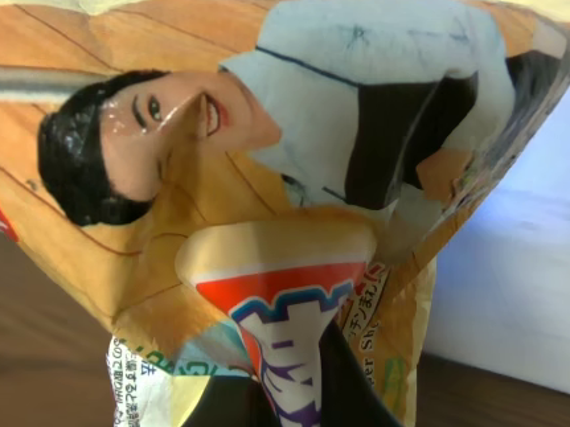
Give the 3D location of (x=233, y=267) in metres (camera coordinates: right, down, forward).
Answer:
(-0.008, 0.009, 0.068)

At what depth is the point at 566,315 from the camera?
247 millimetres

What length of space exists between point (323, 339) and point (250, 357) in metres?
0.015

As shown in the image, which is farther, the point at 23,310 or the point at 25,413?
the point at 23,310

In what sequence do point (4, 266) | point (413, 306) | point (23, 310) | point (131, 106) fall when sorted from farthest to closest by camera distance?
point (4, 266) → point (23, 310) → point (413, 306) → point (131, 106)

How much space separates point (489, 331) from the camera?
258mm

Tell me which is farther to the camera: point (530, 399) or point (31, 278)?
point (31, 278)

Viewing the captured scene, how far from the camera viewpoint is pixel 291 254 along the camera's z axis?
0.068 meters

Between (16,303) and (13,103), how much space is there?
28.3cm

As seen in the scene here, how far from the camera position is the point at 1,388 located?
0.251 meters

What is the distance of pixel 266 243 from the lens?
0.068 m

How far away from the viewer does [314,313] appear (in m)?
0.072

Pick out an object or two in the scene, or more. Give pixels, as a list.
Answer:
- printed packet (251, 165)

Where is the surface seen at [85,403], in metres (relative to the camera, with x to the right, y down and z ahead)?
(-0.116, 0.111, 0.248)

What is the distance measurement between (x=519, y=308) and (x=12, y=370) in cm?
30.6

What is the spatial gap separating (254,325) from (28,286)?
28.9 centimetres

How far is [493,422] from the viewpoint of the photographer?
0.250 metres

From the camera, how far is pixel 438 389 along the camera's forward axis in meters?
0.257
